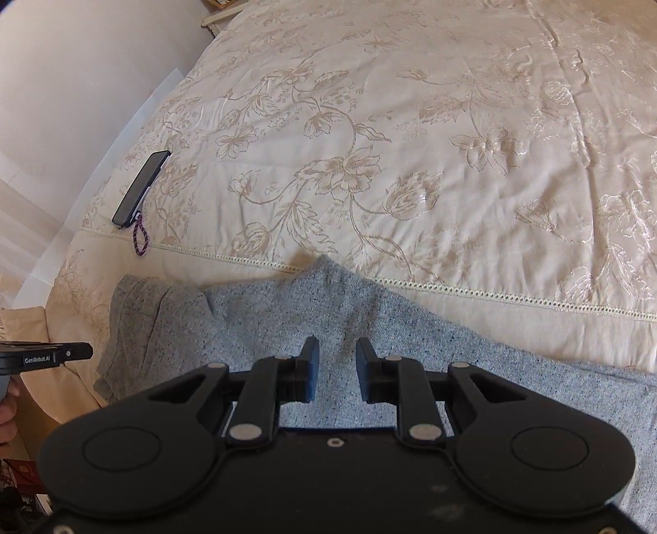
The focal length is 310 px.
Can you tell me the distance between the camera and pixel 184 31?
45.19 inches

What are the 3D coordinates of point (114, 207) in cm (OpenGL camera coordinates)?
(-44.8, 12.6, -48.5)

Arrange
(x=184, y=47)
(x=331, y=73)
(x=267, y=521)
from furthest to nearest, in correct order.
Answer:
(x=184, y=47), (x=331, y=73), (x=267, y=521)

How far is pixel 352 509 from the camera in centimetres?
3.8

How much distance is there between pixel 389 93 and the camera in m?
0.356

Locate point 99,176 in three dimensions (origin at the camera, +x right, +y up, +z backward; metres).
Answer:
(-1.040, 0.410, -0.983)

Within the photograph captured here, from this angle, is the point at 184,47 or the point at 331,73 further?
the point at 184,47

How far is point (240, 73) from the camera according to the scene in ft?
1.693

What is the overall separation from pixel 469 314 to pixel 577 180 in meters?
0.199

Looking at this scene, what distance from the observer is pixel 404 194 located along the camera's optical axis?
0.970ft

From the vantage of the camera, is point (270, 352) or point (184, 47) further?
point (184, 47)

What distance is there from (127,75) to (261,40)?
0.947 metres

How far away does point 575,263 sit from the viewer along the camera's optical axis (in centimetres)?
21.8

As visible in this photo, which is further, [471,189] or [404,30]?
[404,30]

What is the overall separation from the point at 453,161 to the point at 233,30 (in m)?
0.852

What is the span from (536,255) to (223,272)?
320 millimetres

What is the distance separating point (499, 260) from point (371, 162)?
0.561 ft

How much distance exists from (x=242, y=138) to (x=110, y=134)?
112.7 centimetres

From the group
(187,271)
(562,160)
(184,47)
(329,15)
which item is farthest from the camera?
(184,47)

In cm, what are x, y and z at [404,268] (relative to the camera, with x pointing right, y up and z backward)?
(6.0, 0.1, -26.9)

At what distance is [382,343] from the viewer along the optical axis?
222mm

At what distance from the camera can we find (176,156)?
0.457m

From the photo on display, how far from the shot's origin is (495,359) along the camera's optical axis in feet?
0.623
